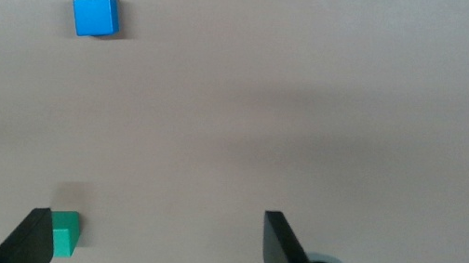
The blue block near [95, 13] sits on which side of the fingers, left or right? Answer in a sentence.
To line up with the blue block near [95, 13], the gripper must shift left.
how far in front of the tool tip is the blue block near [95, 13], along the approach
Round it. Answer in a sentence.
For the fingertips to be even with the blue block near [95, 13], the arm must advance 32 cm.
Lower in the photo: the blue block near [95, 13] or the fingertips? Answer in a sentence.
The fingertips are lower in the photo.
